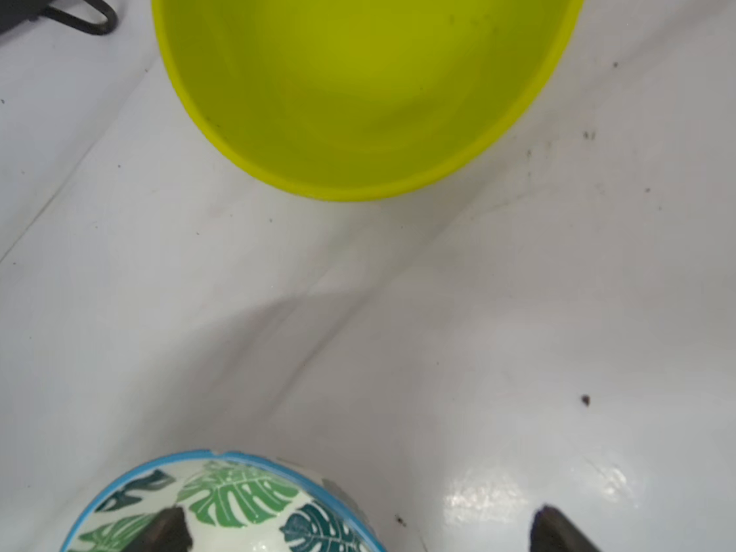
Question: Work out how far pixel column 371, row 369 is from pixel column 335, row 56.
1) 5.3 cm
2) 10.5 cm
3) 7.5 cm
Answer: 2)

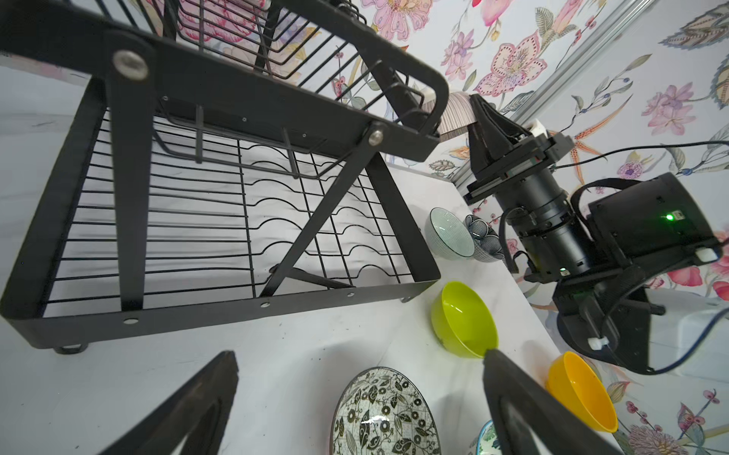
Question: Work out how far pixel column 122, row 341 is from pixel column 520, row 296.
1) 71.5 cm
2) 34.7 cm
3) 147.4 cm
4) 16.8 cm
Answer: 1)

